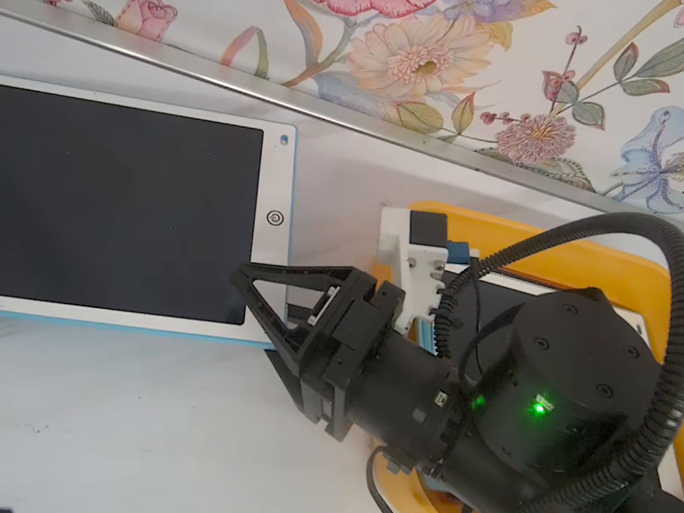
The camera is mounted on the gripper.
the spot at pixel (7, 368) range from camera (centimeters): 32.6
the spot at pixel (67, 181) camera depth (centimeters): 38.8
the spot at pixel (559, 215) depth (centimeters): 64.9
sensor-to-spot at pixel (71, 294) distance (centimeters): 36.0
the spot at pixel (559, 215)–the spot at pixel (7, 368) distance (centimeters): 58.5
